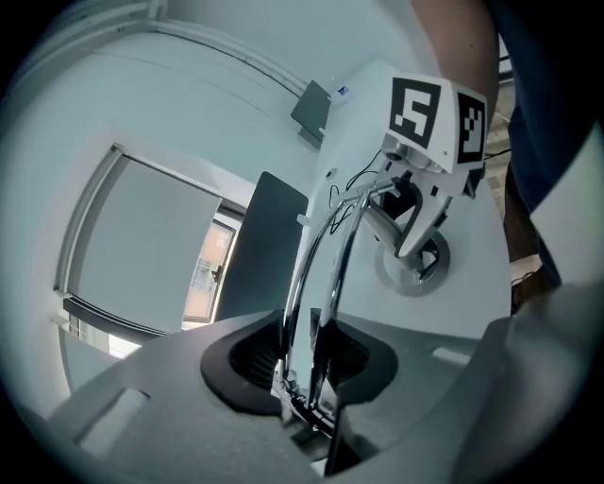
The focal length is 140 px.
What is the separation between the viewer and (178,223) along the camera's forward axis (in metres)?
0.532

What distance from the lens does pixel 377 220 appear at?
0.477 ft

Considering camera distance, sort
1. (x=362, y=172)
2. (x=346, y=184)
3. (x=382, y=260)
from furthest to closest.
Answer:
(x=346, y=184) > (x=362, y=172) > (x=382, y=260)

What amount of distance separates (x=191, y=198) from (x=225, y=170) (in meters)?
0.253

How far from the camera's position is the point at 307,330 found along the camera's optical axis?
41.5cm

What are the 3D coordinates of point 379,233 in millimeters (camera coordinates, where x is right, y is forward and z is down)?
(91, 153, -9)

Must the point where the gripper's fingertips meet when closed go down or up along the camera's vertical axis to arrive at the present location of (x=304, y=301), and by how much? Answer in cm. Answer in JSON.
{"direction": "down", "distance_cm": 15.8}

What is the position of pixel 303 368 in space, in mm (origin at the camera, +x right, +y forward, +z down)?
(7, 361, 401)

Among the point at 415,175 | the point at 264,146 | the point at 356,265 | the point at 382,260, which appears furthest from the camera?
the point at 264,146

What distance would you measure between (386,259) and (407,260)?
0.155 meters

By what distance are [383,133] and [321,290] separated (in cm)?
62.4

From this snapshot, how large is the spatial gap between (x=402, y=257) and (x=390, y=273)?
0.152 metres

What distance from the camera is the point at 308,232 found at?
0.595 m

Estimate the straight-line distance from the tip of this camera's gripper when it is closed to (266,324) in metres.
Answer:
0.041

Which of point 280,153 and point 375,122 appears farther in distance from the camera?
point 280,153

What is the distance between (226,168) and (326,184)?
43.1 cm

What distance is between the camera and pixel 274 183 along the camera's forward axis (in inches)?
20.93

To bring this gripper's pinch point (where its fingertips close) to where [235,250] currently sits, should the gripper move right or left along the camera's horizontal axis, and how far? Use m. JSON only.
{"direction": "left", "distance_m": 0.212}

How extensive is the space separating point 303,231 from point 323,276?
230 millimetres

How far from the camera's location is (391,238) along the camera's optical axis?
15.6cm

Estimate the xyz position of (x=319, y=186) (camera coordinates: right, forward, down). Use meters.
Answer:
(0.088, 0.653, -0.260)

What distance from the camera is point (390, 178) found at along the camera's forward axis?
0.156m

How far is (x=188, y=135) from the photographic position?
414mm

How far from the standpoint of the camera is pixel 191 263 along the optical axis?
54.7cm

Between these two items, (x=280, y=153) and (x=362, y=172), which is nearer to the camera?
(x=362, y=172)

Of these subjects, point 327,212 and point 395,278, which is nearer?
point 395,278

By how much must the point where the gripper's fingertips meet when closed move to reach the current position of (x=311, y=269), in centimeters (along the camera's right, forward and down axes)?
(3.1, 39.3, 5.0)
